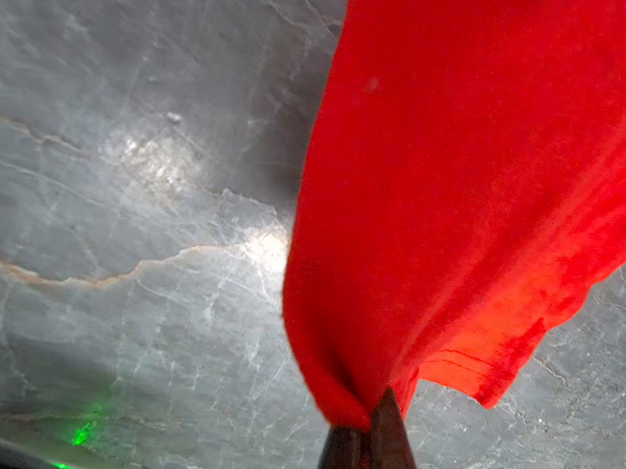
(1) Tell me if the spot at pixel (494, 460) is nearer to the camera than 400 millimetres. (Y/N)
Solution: Y
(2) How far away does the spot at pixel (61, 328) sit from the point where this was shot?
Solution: ~140 millimetres
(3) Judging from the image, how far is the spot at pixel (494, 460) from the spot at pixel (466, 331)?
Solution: ~115 millimetres
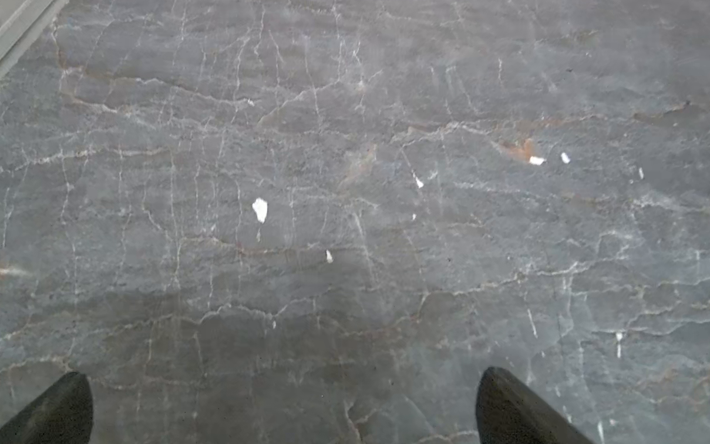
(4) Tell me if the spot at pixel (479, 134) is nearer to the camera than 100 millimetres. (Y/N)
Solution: N
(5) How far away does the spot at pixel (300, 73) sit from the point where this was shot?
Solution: ~202 millimetres
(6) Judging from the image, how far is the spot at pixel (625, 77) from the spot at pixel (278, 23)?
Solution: ~193 millimetres
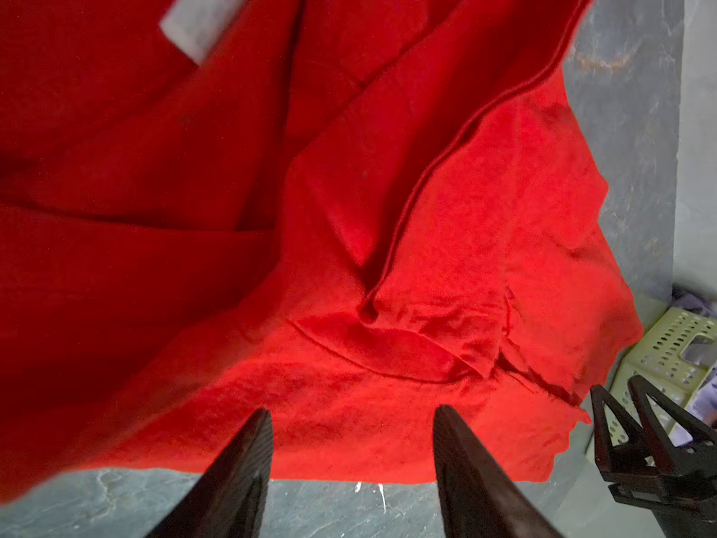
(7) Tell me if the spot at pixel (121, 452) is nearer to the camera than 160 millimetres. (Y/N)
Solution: Y
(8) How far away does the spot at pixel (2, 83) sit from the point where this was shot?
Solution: ~63 millimetres
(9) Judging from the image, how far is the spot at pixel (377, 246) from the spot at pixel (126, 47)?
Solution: ~92 millimetres
